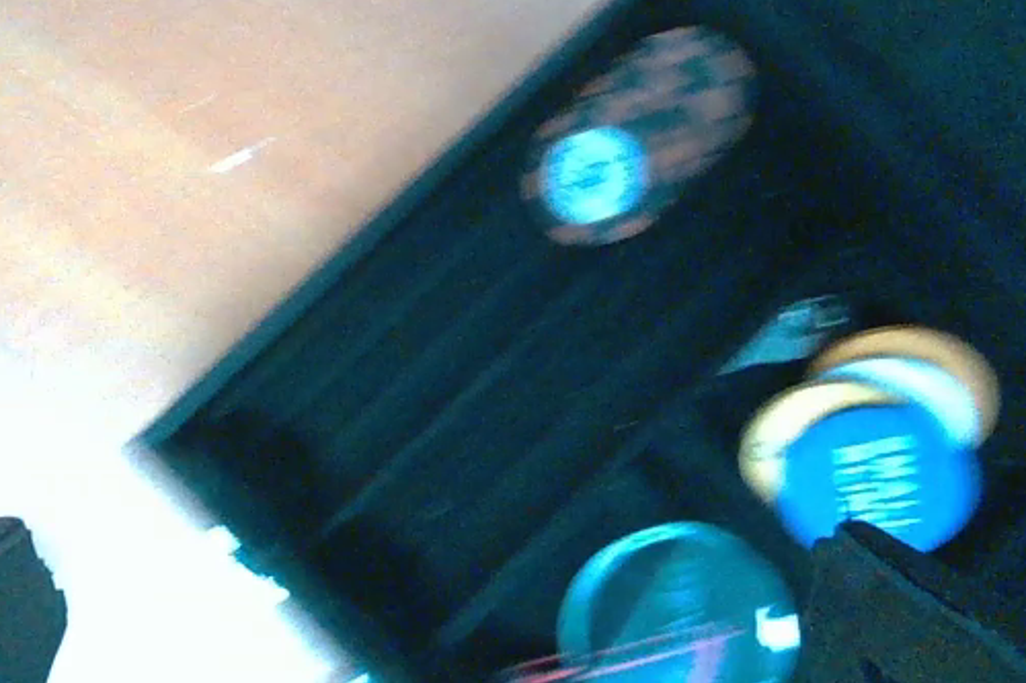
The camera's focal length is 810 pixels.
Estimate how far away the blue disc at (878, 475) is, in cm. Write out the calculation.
Actual size ≈ 5.7 cm
Endpoints: (786, 470), (979, 481)
Apparent size = √((979 - 786)² + (481 - 470)²) = 193 px
Distance from the camera = focal length · actual size / apparent size = 810 · 5.7 / 193 = 23.9 cm
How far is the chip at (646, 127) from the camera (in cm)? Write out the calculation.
Actual size ≈ 7.2 cm
Endpoints: (544, 224), (733, 45)
Apparent size = √((733 - 544)² + (224 - 45)²) = 260 px
Distance from the camera = focal length · actual size / apparent size = 810 · 7.2 / 260 = 22.4 cm
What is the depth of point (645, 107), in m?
0.221
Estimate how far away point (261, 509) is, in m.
0.223
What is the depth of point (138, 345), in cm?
24.2
